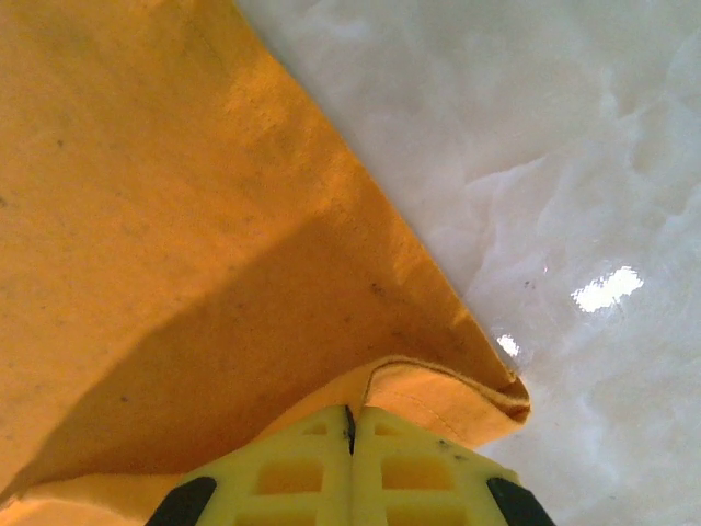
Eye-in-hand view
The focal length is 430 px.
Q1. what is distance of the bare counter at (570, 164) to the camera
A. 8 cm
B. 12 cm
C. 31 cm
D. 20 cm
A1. B.

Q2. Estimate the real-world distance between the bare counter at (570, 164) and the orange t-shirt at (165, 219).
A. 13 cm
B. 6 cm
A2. A.

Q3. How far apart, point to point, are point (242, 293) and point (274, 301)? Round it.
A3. 1 cm

